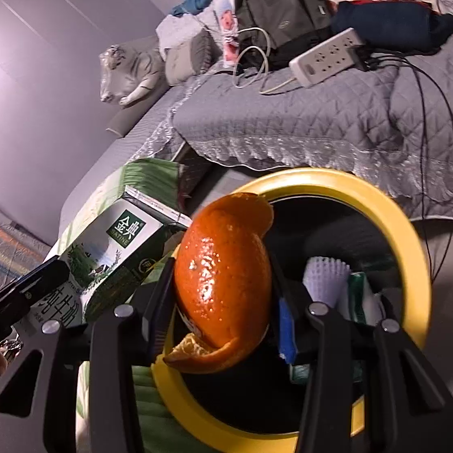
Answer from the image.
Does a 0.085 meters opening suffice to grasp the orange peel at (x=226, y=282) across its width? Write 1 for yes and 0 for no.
1
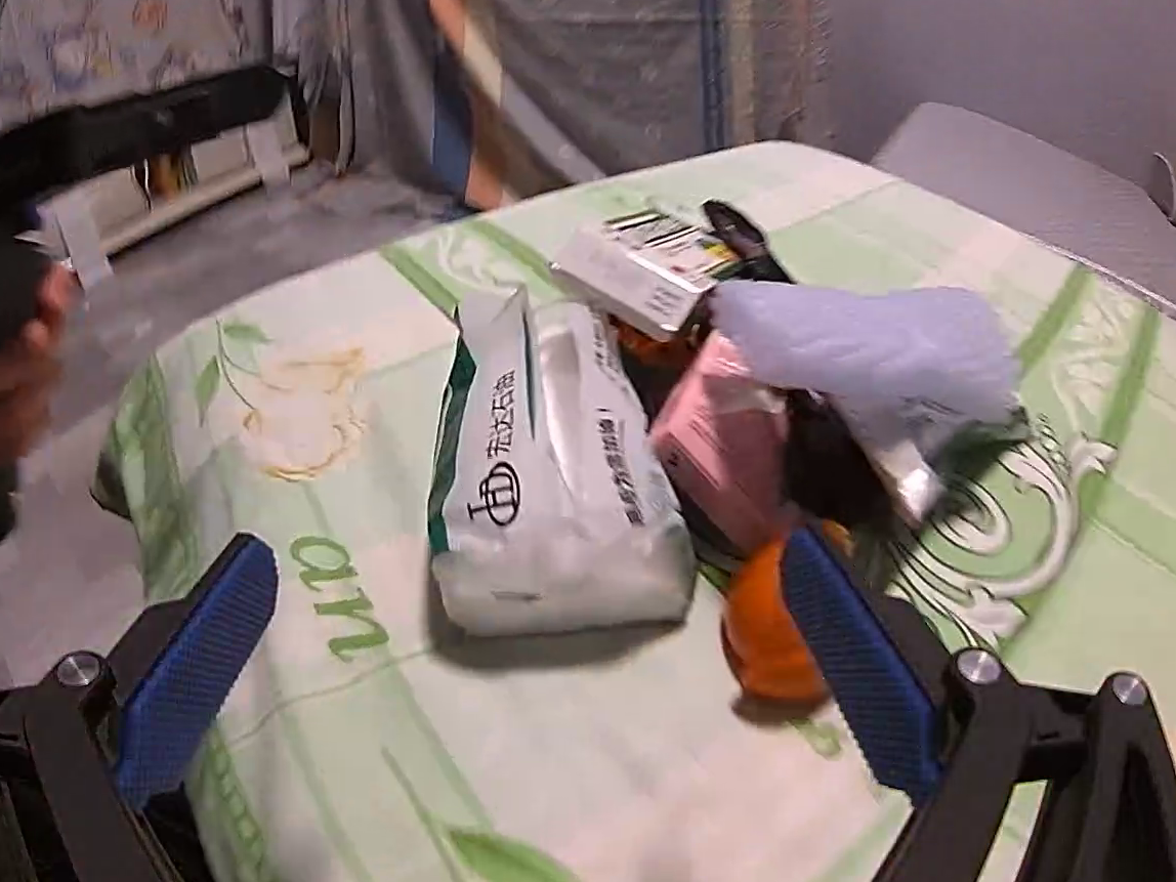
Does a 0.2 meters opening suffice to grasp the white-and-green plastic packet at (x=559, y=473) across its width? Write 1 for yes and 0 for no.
1
